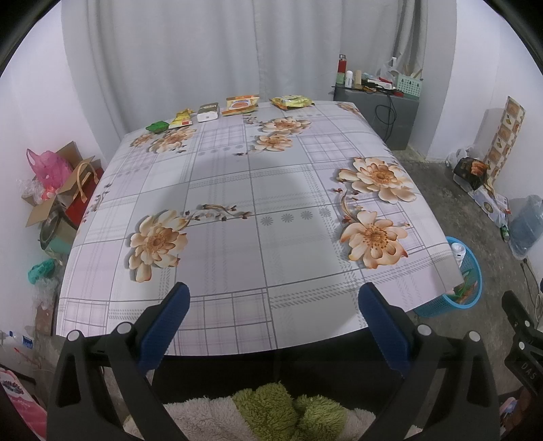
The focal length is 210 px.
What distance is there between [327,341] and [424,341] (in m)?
0.135

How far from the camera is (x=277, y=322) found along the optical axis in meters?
0.177

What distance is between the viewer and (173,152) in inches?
15.23

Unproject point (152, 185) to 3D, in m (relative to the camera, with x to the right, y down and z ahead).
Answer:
(-0.210, -0.077, 0.321)

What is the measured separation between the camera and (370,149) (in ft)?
1.128

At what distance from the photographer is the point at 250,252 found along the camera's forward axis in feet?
0.742

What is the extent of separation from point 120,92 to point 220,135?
3.289 ft

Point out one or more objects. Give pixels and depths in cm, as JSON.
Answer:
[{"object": "crumpled yellow-green bag", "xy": [291, 100], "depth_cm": 46.9}, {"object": "orange snack pouch", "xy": [240, 104], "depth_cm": 48.3}, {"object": "small green packet", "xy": [157, 126], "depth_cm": 46.7}, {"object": "flower-print desk", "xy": [258, 190], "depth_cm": 28.9}, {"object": "yellow wrapper", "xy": [181, 118], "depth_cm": 46.2}, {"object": "small white box", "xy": [207, 112], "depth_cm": 46.1}]

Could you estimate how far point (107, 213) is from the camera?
284mm

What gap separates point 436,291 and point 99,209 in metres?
0.535

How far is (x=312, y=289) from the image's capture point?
0.640 ft

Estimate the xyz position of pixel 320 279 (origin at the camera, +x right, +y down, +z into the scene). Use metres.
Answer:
(0.050, 0.051, 0.201)

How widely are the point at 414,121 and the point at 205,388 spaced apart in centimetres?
166.0

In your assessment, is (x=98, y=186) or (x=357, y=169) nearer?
(x=357, y=169)

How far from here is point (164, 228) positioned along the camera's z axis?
0.256 meters

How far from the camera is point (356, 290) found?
190 mm

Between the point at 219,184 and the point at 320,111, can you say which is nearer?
the point at 219,184

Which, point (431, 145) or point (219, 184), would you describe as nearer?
point (219, 184)
